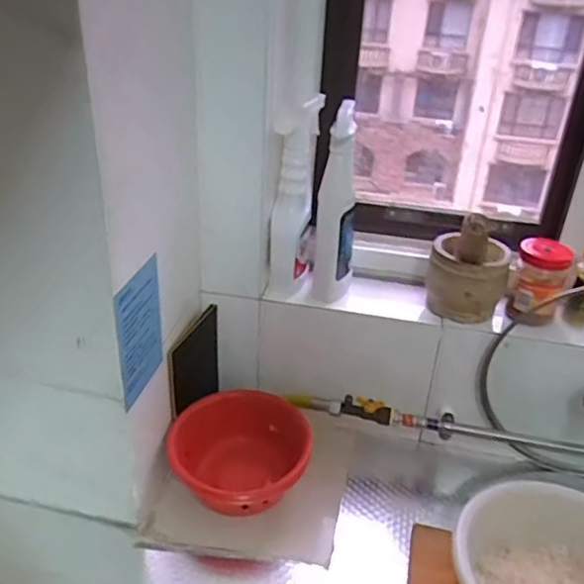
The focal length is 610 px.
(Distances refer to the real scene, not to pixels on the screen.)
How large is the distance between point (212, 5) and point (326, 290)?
397 mm

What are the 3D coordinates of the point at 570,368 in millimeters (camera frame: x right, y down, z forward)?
(362, 100, 794)

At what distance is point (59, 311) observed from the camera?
25.79 inches

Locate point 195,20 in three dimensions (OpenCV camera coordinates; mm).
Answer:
(-110, -309, 695)

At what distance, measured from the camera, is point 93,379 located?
67.4 cm

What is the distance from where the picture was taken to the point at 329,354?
0.87 m

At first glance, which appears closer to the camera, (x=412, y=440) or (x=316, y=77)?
(x=316, y=77)

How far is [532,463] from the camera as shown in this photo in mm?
889

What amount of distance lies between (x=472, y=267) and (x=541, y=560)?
1.168 ft

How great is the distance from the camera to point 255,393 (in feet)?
2.85

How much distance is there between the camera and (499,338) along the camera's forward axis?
80.5 centimetres

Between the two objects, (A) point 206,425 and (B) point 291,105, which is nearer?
(B) point 291,105

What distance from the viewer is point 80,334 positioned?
65.9 cm

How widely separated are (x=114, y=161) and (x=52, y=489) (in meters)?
0.42

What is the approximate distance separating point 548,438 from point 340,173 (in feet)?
1.51

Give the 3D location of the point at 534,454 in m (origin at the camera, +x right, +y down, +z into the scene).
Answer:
(0.345, 0.232, 0.870)

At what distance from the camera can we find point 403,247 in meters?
0.91

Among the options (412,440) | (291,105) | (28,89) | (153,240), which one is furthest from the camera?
(412,440)

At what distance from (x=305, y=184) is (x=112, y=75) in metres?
0.28

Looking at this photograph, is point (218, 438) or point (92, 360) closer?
point (92, 360)

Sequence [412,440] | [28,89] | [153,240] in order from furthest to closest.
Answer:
[412,440] > [153,240] > [28,89]

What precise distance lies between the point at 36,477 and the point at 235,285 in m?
0.35

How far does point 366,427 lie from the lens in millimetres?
940
